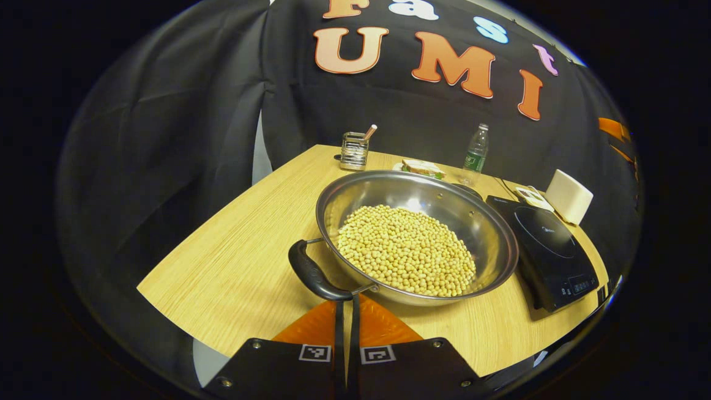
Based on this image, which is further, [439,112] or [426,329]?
[439,112]

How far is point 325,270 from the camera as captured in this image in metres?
0.230

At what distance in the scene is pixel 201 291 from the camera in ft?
0.515

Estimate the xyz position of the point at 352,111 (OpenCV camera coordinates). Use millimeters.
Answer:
(-8, -432, 764)

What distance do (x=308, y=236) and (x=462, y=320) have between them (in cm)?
25.7

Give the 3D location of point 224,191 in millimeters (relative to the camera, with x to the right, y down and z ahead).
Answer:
(-540, -42, 681)

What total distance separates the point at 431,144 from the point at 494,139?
308mm

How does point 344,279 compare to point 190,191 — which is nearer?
point 344,279

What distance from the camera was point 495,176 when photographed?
2.442 ft

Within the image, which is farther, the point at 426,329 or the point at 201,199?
the point at 201,199

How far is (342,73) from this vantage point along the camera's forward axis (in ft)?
2.189

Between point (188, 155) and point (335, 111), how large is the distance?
634 millimetres

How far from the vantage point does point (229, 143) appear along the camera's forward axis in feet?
2.075

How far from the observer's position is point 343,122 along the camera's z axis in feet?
2.631

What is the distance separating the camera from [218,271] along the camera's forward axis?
0.193 metres

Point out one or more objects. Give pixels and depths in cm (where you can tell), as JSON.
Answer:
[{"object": "pot", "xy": [493, 236]}, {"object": "water bottle", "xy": [474, 154]}, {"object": "wire holder", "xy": [355, 151]}, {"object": "white toaster", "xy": [569, 196]}, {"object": "black induction cooktop", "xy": [550, 248]}, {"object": "sandwich", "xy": [422, 166], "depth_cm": 54.1}]

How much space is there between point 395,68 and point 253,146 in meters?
0.712

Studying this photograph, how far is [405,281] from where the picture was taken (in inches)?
8.31
